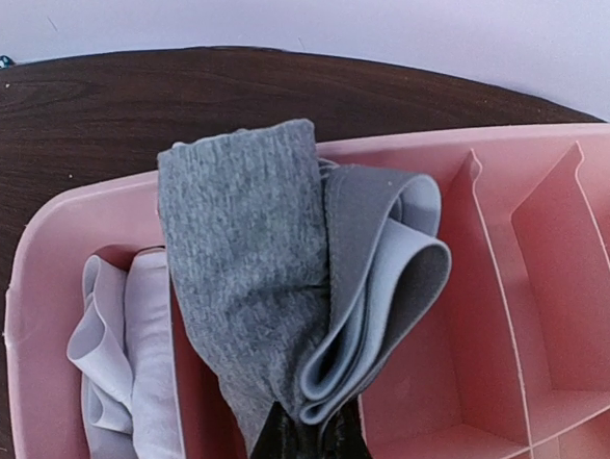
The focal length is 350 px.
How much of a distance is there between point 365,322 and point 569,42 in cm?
25.9

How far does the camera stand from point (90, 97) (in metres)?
0.25

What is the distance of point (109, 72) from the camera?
26.0cm

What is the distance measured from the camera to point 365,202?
0.09 metres

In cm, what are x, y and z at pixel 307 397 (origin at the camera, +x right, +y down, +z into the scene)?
(0.0, 3.9, 7.5)

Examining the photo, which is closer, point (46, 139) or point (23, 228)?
point (23, 228)

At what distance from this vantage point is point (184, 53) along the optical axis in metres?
0.26

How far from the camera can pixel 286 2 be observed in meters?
0.22

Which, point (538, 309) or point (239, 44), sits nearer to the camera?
point (538, 309)

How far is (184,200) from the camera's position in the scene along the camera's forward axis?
0.09m

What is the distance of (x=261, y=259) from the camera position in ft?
0.30

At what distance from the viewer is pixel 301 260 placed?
0.09m

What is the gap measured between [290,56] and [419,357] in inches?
8.97

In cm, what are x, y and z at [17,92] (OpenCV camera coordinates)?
(-30.7, -14.5, 26.7)

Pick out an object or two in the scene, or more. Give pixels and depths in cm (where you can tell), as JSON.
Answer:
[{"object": "pink tray", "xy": [61, 217], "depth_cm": 11.7}, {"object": "grey underwear", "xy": [243, 279], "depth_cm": 9.0}, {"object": "white cloth", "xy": [124, 373]}]

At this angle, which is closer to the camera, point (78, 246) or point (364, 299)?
point (364, 299)

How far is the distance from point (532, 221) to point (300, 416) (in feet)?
0.53

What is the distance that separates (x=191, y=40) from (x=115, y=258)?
0.694 feet
